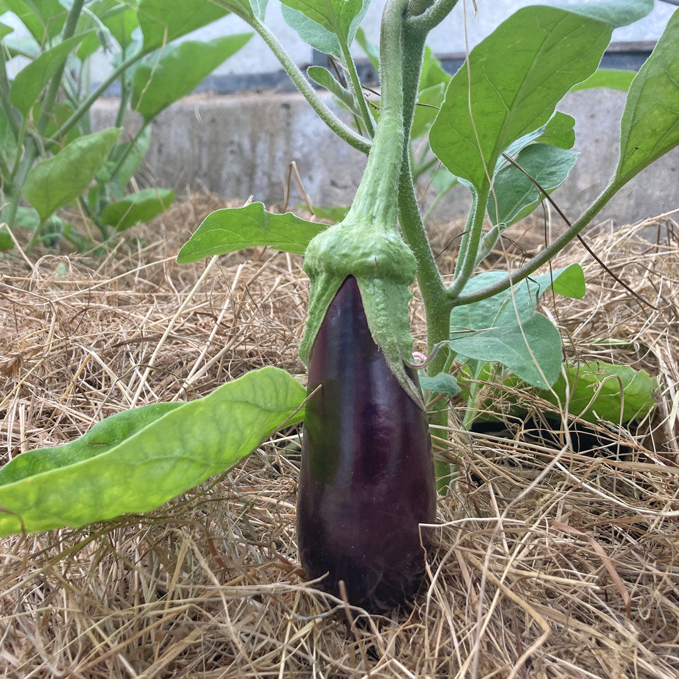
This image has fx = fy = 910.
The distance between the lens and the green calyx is 16.5 in.
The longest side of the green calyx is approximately 3.7 in.
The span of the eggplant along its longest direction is 6.2 in.
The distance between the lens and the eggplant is 16.7 in.
